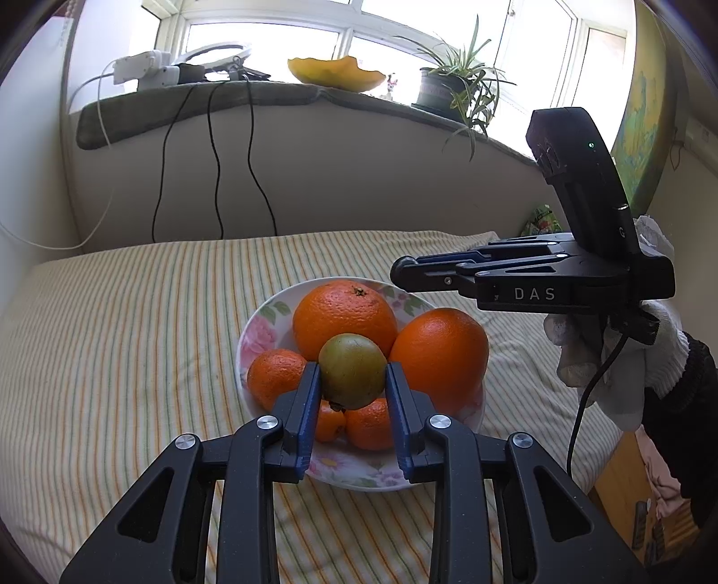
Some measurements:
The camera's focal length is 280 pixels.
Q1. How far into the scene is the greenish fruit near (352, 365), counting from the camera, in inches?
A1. 4.3 in

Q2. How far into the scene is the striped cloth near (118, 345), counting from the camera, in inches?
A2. 6.6 in

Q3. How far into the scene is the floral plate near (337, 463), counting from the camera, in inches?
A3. 5.2 in

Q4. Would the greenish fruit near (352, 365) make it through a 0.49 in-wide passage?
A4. Nope

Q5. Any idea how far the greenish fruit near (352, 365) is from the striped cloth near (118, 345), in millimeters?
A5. 209 mm

